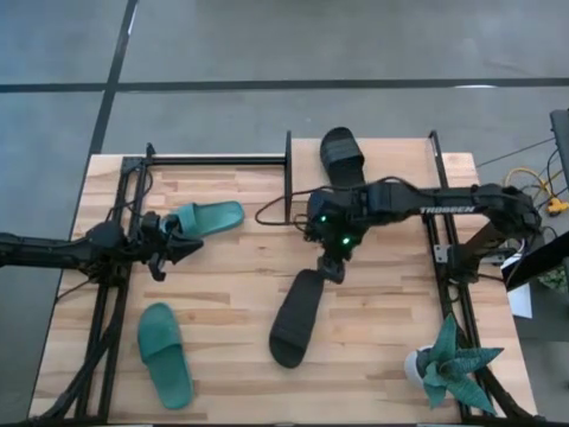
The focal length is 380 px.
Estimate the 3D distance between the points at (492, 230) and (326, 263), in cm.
34.0
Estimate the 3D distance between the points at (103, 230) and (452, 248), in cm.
79.5
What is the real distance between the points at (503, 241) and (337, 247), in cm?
33.3
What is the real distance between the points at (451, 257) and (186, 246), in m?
0.632
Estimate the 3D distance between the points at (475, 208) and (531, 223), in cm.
10.8
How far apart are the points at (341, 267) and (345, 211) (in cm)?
11.5
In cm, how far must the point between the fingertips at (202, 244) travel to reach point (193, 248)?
2.0
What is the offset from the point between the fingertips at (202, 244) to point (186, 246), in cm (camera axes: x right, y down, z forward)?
-3.2, 0.1, -1.4
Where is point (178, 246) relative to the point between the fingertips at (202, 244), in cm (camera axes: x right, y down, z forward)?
-4.9, 0.1, -2.2
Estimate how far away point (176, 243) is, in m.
0.846
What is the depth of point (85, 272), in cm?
90.0
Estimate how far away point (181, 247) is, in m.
0.848
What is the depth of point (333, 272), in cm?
72.8
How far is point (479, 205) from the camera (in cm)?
63.9
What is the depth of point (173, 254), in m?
0.850
